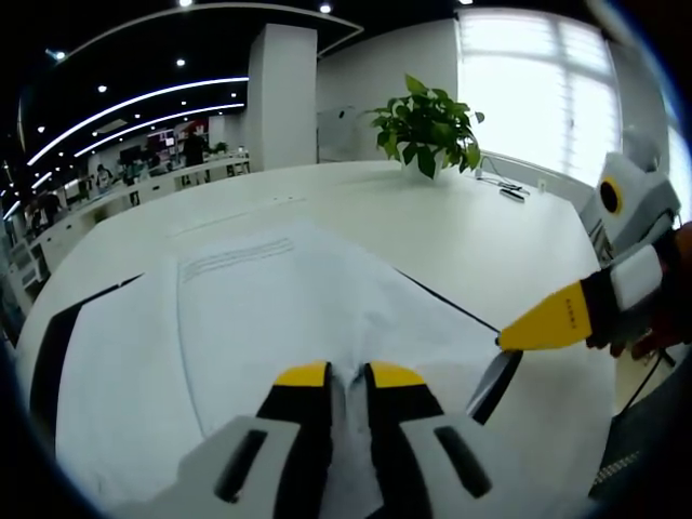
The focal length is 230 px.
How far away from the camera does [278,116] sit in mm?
2204

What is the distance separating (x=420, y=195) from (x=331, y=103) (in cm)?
344.7

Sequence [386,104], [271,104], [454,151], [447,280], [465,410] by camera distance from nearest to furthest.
1. [465,410]
2. [447,280]
3. [454,151]
4. [271,104]
5. [386,104]

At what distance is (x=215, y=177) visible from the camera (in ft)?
12.662

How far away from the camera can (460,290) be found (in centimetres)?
19.6

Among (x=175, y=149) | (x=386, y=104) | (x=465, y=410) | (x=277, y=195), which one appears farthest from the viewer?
(x=175, y=149)

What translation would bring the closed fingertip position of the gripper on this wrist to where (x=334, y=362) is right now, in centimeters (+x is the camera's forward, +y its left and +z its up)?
(0.6, 1.1, -0.1)

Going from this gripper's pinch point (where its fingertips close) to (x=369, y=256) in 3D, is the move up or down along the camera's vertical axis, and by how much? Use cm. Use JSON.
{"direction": "up", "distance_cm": 6.1}

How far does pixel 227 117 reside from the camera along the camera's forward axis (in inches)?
194.95

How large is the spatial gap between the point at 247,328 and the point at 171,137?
17.068 feet

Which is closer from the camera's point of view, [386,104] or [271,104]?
[271,104]

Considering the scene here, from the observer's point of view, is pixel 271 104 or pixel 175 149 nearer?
pixel 271 104

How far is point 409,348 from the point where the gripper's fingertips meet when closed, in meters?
0.037

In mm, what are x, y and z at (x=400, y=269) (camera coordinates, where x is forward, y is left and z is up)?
(227, -53, -10)

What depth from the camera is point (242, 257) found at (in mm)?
224

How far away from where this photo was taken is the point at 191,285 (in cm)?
17.7

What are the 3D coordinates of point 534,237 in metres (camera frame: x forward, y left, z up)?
(0.324, -0.353, 0.042)

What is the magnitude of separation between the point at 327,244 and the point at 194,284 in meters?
0.149

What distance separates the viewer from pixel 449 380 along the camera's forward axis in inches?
4.23

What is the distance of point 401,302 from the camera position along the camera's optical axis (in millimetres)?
166

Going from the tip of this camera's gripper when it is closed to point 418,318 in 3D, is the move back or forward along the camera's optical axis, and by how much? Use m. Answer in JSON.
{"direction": "forward", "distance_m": 0.035}

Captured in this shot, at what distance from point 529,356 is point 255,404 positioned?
18.7 cm

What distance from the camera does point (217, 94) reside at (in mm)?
4123

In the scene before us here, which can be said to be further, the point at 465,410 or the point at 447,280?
the point at 447,280

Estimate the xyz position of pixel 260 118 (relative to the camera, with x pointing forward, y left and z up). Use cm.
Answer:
(213.5, 102.8, 164.0)

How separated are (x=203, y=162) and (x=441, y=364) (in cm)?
472.8

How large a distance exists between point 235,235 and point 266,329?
212 mm
